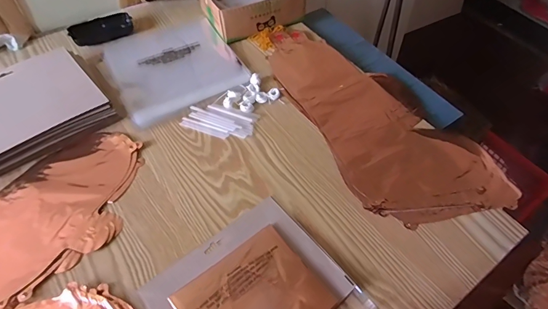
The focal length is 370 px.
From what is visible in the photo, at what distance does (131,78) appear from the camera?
2.160 feet

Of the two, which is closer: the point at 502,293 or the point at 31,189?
the point at 31,189

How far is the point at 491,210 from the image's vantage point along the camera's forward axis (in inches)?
19.58

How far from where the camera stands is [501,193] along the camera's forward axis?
51.6 centimetres

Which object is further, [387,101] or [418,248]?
[387,101]

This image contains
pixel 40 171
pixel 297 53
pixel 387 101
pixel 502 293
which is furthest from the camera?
pixel 502 293

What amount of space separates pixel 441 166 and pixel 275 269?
29.7cm

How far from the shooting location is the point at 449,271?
1.478 feet

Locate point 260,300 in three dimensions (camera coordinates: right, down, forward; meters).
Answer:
(-0.014, 0.163, 0.424)

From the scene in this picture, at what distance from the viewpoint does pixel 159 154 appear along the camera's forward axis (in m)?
0.566

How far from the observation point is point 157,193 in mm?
526

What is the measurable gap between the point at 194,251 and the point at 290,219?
12.7 centimetres

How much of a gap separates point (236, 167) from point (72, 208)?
0.220 metres

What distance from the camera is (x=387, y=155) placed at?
1.818ft

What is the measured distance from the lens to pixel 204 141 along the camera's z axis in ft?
1.897

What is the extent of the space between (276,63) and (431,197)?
0.355m

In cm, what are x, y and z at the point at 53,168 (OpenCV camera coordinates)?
(-30.9, 1.9, 55.0)

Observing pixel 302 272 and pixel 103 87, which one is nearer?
pixel 302 272

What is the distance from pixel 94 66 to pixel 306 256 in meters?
0.508

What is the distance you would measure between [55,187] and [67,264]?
0.118 meters

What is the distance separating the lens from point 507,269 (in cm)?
80.7

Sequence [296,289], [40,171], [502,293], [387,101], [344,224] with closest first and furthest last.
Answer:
[296,289]
[344,224]
[40,171]
[387,101]
[502,293]

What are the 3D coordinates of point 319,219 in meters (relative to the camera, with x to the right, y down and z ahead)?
(0.063, 0.087, 0.498)
